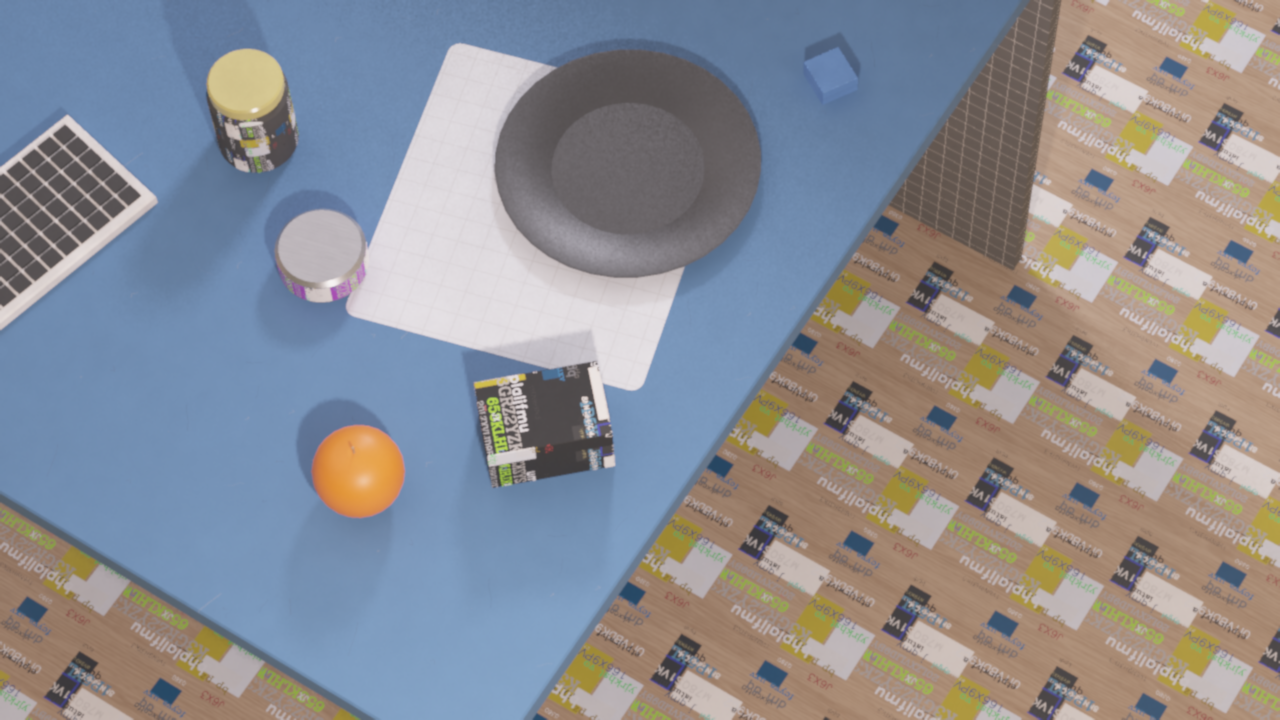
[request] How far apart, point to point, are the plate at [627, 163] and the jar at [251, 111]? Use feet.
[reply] The distance of the plate at [627, 163] from the jar at [251, 111] is about 1.2 feet.
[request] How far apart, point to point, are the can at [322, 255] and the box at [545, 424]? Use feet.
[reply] The distance of the can at [322, 255] from the box at [545, 424] is about 0.9 feet.
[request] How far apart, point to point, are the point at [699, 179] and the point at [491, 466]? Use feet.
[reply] The distance of the point at [699, 179] from the point at [491, 466] is about 1.2 feet.
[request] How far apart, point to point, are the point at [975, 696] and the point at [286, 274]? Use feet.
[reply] The distance of the point at [975, 696] from the point at [286, 274] is about 3.1 feet.
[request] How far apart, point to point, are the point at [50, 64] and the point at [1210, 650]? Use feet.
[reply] The distance of the point at [50, 64] from the point at [1210, 650] is about 4.5 feet.
